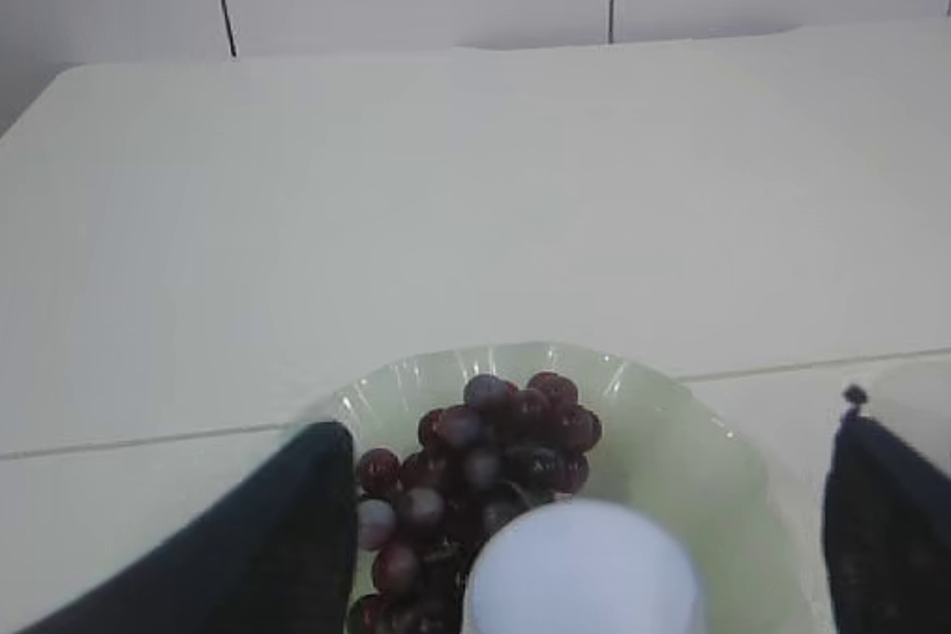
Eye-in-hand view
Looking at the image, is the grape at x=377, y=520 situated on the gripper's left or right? Left, judging by the image.
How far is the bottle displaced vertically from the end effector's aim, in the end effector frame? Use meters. Roughly 0.039 metres down.
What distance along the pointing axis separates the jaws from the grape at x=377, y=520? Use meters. Around 0.178 metres forward.
